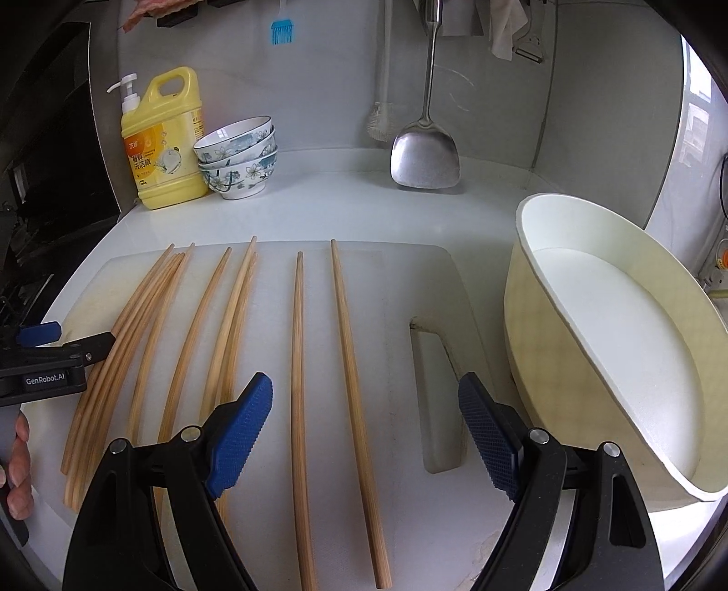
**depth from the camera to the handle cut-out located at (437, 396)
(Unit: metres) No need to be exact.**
approximately 0.14 m

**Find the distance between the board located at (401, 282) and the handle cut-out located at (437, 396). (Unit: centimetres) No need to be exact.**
approximately 9 cm

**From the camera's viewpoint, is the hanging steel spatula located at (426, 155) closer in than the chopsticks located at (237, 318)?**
no

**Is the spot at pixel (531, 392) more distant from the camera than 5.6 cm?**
yes

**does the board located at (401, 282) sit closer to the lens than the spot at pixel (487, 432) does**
no

